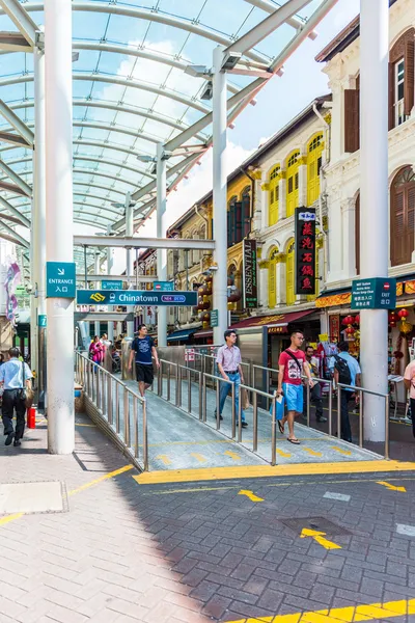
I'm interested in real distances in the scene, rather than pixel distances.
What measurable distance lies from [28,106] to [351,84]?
1270cm

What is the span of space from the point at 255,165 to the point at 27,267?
4569cm

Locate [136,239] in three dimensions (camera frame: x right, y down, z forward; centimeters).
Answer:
(-209, -212, 1659)

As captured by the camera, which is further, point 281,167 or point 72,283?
point 281,167

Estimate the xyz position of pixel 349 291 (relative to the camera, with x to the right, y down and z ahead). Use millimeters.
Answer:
(4386, -627, 17469)

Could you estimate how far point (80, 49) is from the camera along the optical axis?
19297 mm

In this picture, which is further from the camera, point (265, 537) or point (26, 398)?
point (26, 398)

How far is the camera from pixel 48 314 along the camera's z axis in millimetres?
9156

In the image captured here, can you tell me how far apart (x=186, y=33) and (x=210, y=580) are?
18.0 metres

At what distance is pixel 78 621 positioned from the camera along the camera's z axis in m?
3.60

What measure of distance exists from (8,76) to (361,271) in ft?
53.1

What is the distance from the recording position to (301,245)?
19219 millimetres

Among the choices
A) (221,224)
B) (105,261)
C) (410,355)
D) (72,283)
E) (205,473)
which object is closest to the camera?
(205,473)

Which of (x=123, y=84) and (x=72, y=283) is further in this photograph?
(x=123, y=84)

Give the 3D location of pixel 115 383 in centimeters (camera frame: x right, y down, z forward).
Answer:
(-160, 126, 982)

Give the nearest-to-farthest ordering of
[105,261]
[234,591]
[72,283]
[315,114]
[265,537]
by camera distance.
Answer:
[234,591] < [265,537] < [72,283] < [315,114] < [105,261]

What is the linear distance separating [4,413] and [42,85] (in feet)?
34.2

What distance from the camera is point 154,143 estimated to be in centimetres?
2605

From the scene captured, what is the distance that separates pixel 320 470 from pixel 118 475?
2651 millimetres

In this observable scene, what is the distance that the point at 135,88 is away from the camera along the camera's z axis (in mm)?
21969

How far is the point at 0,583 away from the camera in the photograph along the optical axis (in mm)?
4129

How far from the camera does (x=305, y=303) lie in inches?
843

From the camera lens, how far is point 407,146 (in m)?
15.4
